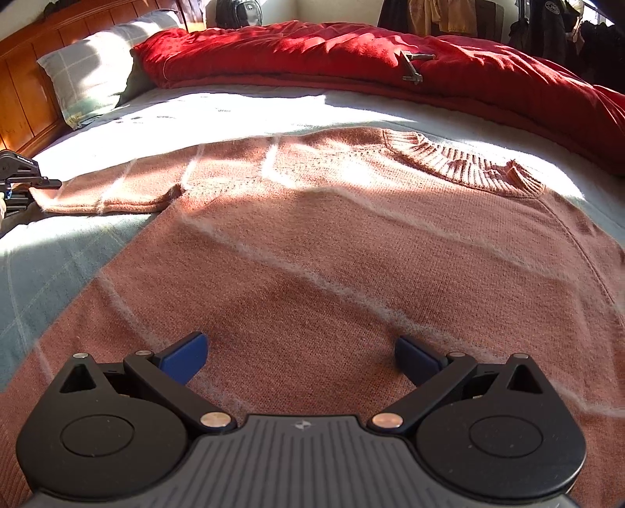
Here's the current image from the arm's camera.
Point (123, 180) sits 34.1 cm from the camera.
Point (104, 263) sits 22.9 cm from the camera.
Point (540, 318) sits 14.2 cm from the camera.
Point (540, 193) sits 22.8 cm from the camera.
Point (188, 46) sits 78.5 cm from the camera.
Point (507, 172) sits 25.9 cm from the camera.
